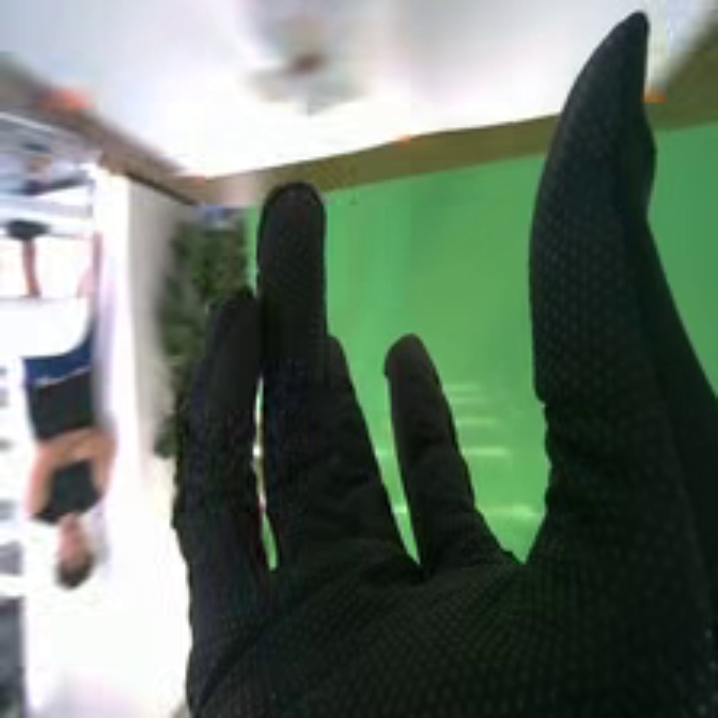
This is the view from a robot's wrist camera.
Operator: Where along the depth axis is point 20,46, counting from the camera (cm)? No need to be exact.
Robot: 15cm
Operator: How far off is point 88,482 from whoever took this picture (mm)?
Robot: 2472mm
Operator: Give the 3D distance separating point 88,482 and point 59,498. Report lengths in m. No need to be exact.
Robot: 0.16m
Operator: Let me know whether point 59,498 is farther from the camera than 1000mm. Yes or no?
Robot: yes
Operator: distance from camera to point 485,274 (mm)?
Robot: 1024mm
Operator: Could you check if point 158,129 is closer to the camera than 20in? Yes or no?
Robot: yes
